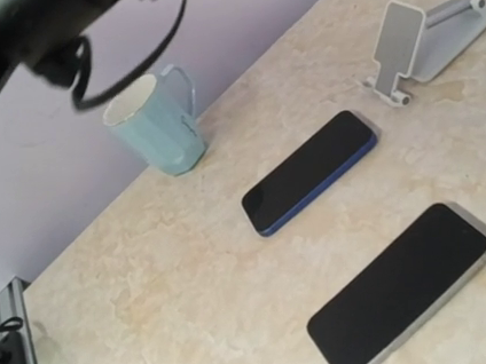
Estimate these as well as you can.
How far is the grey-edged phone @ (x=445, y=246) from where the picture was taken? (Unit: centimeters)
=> 41.1 centimeters
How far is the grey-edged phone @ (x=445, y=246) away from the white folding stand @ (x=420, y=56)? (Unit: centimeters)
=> 24.7 centimeters
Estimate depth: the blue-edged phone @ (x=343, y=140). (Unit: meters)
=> 0.566 meters
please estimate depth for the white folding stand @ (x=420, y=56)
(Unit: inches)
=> 23.7 inches
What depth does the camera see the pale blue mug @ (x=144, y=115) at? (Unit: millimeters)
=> 645 millimeters
